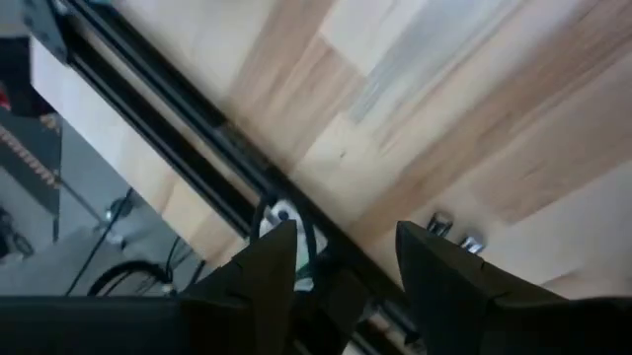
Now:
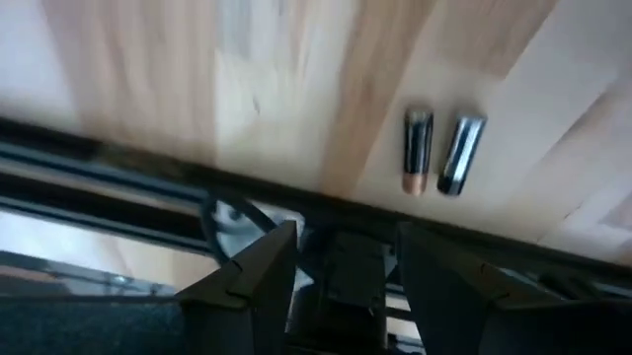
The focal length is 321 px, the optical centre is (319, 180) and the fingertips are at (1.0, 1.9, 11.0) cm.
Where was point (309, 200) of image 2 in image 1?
[337, 234]
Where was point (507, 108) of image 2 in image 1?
[502, 248]
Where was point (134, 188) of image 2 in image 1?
[228, 159]
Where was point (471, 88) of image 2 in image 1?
[484, 221]
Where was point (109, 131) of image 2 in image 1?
[235, 117]
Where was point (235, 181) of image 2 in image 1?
[294, 193]
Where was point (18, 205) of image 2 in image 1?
[138, 122]
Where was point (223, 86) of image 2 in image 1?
[328, 133]
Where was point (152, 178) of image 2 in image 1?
[244, 160]
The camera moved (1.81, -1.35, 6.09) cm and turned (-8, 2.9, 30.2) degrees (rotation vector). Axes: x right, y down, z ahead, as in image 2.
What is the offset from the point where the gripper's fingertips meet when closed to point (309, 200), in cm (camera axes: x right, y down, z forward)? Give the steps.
Same point in image 1: (337, 234)
Lens distortion: small
With the camera's turn undone = (337, 234) rotated by (8, -2.9, -30.2) degrees = (334, 179)
Shift in x = 334 − 309 = 25 px
Pixels from centre = 334 − 319 = 15 px
Depth = (focal length × move right − pixels from centre × move ahead) ÷ shift = (321 × 1.81 − 15 × 6.09) ÷ 25 = (581.01 − 91.35) ÷ 25 = 489.66 ÷ 25 = 19.6 cm
Right of the camera = (x − centre x) × depth ÷ focal length = (309 − 319) × 19.6 ÷ 321 = -0.6 cm
Down from the camera = (y − centre y) × depth ÷ focal length = (200 − 180) × 19.6 ÷ 321 = 1.2 cm
Offset = (right, down, depth) − fingertips = (-0.6, 1.2, 19.6) − (1.0, 1.9, 11.0) = (-1.6, -0.7, 8.6) cm
If I closed now, would that point be between the fingertips? no
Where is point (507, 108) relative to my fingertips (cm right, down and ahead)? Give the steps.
Same point in image 1: (502, 248)
Lens distortion: small
With the camera's turn undone = (502, 248) rotated by (8, -2.9, -30.2) degrees = (480, 109)
Shift in x = 480 − 507 = -27 px
Pixels from centre = 480 − 319 = 161 px
Depth = (focal length × move right − pixels from centre × move ahead) ÷ shift = (321 × 1.81 − 161 × 6.09) ÷ (-27) = (581.01 − 980.49) ÷ (-27) = -399.48 ÷ (-27) = 14.8 cm
Right of the camera = (x − centre x) × depth ÷ focal length = (507 − 319) × 14.8 ÷ 321 = 8.7 cm
Down from the camera = (y − centre y) × depth ÷ focal length = (108 − 180) × 14.8 ÷ 321 = -3.3 cm
Offset = (right, down, depth) − fingertips = (8.7, -3.3, 14.8) − (1.0, 1.9, 11.0) = (7.7, -5.2, 3.8) cm
If I closed now, would that point be between the fingertips? no
